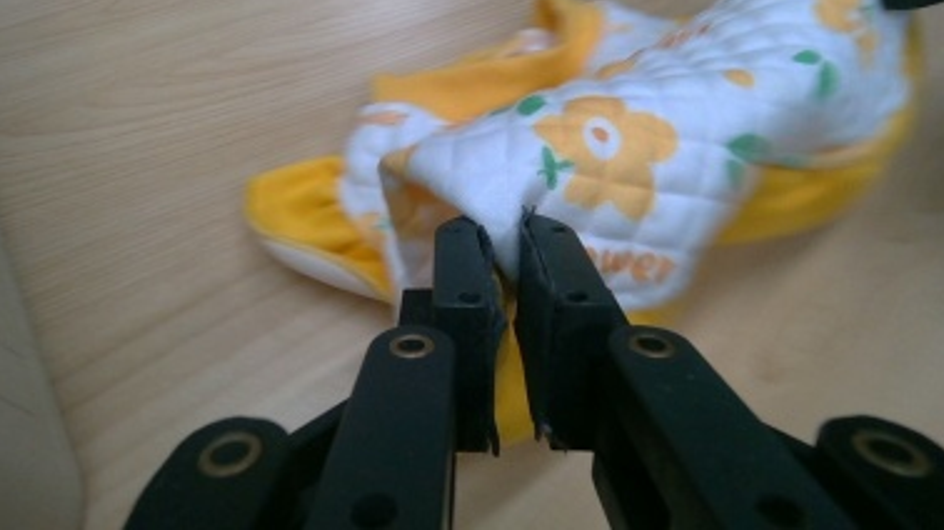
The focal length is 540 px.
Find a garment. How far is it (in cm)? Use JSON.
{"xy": [688, 136], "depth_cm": 12.7}
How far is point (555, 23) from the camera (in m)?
0.235
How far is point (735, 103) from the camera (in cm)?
13.6
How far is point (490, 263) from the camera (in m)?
0.097
